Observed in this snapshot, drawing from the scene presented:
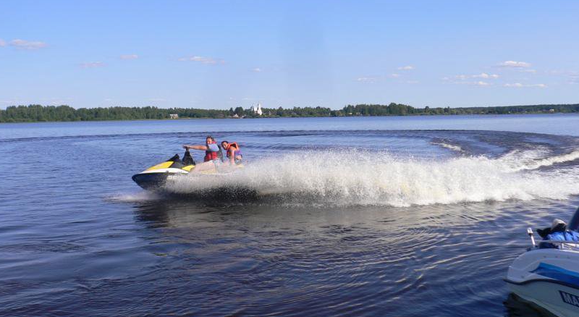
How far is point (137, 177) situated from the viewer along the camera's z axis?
15.1 metres

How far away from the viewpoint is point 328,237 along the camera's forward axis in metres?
10.0

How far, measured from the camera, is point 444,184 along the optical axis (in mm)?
14736

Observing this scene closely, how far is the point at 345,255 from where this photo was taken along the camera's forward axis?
869 cm

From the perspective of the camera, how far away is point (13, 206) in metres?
14.3

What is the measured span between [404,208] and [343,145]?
2836 cm

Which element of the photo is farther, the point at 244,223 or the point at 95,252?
the point at 244,223

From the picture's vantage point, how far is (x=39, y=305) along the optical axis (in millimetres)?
6611

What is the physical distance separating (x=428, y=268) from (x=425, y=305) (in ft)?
4.87

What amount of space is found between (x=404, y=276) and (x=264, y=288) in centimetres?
211

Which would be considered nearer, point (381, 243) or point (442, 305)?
point (442, 305)

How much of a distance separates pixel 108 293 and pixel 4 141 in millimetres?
54593

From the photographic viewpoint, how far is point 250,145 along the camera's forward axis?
44065 millimetres

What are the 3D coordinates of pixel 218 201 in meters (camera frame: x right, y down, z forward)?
(-2.08, 1.27, 14.87)

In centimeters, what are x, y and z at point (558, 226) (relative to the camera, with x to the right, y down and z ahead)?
(339, 85, 639)

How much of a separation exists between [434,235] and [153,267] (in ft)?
17.7

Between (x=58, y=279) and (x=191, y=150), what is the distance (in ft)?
105

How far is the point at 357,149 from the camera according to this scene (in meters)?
34.7

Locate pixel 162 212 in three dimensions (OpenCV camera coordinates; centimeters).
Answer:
(-334, 142, 1323)

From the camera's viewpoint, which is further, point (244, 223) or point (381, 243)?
point (244, 223)

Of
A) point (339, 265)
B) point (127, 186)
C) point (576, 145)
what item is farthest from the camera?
point (576, 145)

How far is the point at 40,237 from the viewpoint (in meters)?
10.4

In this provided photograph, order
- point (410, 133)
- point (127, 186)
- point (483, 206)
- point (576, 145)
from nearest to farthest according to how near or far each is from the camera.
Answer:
1. point (483, 206)
2. point (127, 186)
3. point (576, 145)
4. point (410, 133)
